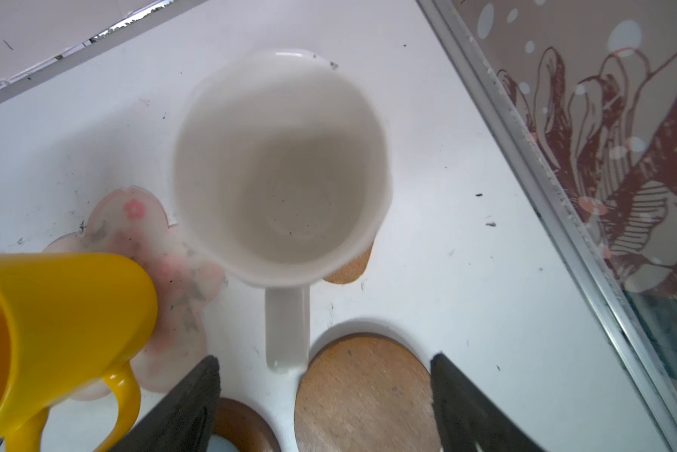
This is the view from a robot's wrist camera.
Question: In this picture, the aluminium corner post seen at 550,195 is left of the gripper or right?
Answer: Right

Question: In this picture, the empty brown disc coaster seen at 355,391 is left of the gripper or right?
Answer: Right

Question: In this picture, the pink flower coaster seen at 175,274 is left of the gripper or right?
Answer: Left

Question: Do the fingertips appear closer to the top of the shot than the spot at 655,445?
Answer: Yes

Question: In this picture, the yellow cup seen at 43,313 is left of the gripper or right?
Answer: Left

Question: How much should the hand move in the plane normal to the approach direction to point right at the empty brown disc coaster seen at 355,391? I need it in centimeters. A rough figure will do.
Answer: Right: 2 cm, down: 10 cm

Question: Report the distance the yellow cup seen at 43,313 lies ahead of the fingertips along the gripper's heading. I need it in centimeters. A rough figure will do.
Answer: About 2 cm

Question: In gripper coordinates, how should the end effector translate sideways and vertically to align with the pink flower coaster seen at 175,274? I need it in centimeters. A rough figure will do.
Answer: Left: 12 cm, down: 4 cm

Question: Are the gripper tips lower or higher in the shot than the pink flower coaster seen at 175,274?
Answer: Lower

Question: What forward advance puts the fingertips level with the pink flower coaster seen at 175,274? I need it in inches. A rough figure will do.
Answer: About 4 in

